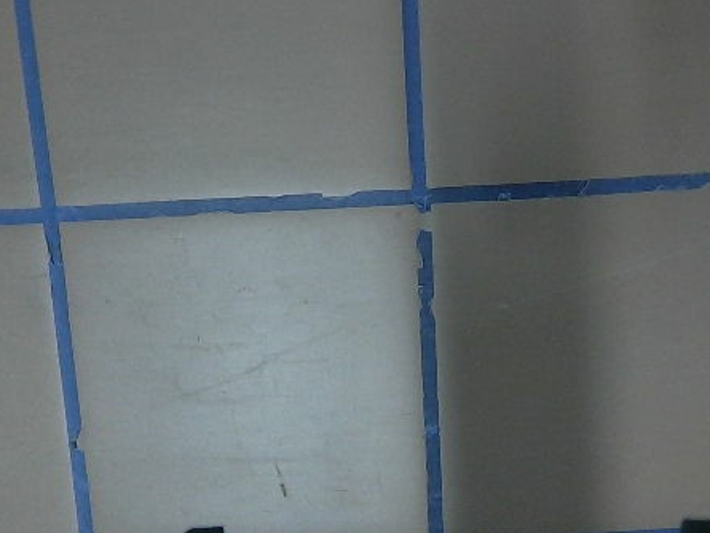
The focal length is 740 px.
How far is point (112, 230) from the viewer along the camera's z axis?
0.487 metres

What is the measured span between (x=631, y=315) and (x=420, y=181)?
0.534 ft

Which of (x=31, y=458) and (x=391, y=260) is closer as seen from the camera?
(x=391, y=260)

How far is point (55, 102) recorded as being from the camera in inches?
18.77

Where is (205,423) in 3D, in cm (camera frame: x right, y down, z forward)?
(-10.1, 10.6, 50.3)

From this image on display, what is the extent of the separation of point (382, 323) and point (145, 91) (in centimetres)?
21.0

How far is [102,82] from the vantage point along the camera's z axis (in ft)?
1.552

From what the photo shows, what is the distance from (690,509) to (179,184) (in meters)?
0.404

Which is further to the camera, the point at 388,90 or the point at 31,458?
the point at 31,458

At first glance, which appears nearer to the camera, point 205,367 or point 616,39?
point 616,39

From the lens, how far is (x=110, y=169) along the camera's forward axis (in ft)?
1.578

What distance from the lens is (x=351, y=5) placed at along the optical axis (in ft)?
1.495

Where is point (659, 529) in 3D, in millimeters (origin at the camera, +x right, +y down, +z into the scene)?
(208, 179, 493)

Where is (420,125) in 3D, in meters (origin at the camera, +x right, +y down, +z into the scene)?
(0.041, -0.089, 0.464)

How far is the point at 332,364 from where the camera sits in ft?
1.610

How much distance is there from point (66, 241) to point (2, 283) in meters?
0.052

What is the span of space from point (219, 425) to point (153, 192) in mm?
160

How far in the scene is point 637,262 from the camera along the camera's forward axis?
467mm

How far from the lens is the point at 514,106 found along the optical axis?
458 mm

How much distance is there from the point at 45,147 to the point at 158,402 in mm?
181

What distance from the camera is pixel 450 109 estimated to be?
0.461m
